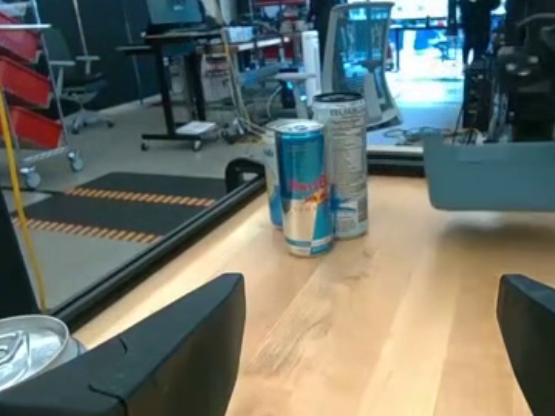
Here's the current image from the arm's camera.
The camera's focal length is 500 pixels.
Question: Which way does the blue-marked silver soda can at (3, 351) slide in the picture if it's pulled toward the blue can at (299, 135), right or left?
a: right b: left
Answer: a: right

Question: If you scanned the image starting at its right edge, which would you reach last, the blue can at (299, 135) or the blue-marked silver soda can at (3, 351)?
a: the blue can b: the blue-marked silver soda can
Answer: b: the blue-marked silver soda can

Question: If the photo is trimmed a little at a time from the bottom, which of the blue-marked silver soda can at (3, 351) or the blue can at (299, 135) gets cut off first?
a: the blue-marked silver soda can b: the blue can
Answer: a: the blue-marked silver soda can

